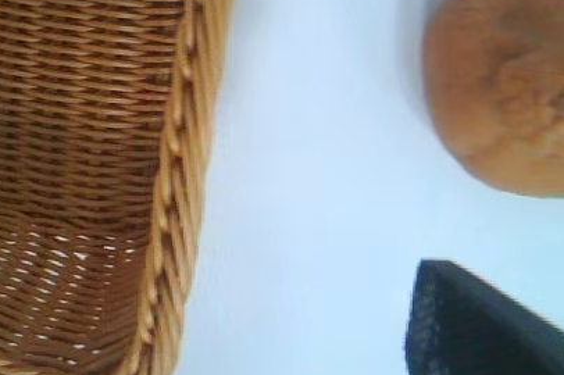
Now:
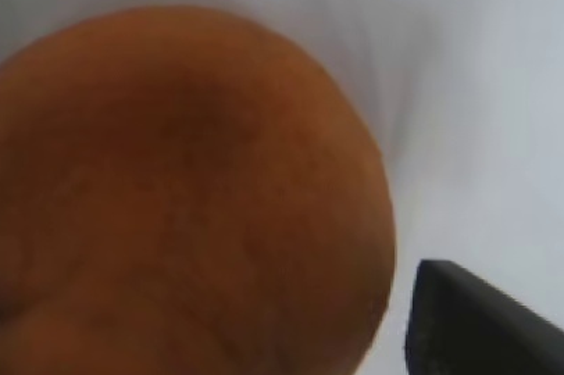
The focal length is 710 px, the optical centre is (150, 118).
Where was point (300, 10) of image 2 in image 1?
out of view
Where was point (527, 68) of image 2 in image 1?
out of view
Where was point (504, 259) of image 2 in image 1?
out of view
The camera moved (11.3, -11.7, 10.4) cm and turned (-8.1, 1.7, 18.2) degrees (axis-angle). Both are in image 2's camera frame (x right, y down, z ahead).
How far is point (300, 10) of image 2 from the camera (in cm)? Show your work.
Same point in image 1: out of view, so can't triangulate
Depth: about 13.8 cm
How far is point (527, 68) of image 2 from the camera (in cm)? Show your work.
Same point in image 1: out of view, so can't triangulate
Depth: about 13.4 cm
